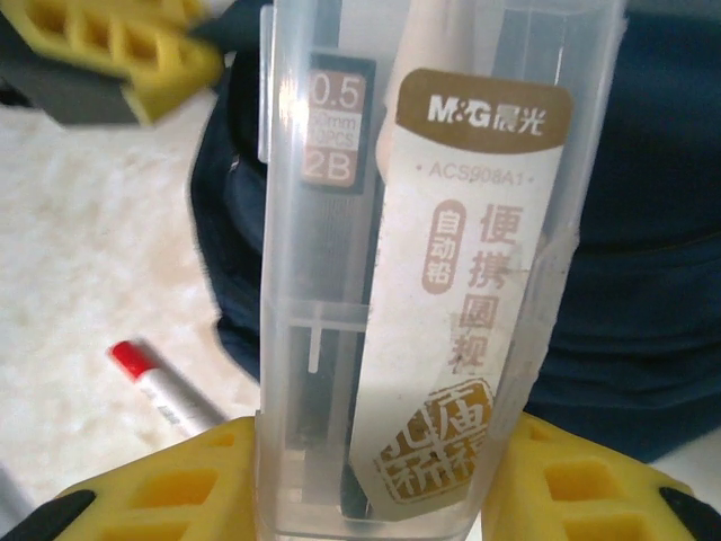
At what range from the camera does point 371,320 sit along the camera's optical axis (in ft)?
0.20

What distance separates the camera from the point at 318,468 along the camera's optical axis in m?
0.07

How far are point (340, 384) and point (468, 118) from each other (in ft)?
0.13

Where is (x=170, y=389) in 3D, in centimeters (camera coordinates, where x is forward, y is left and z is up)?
(28.8, 12.4, -7.5)

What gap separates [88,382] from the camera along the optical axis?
0.33 m

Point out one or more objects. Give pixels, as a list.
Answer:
- clear plastic pack (428,282)

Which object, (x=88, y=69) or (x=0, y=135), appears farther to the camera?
(x=0, y=135)

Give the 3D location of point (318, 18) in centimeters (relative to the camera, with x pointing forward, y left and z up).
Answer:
(5.4, 0.5, 3.1)

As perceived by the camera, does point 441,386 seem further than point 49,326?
No

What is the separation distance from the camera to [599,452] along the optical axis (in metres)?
0.07

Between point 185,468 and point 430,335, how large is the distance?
0.04 m

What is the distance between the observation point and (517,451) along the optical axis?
0.07 meters

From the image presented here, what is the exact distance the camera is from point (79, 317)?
35.3 centimetres

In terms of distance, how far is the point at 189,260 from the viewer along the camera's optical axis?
31.9 cm

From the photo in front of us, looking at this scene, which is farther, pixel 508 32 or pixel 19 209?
pixel 19 209

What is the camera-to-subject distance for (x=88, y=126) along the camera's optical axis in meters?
0.16

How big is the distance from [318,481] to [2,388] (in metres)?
0.42

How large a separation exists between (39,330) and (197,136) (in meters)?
0.21
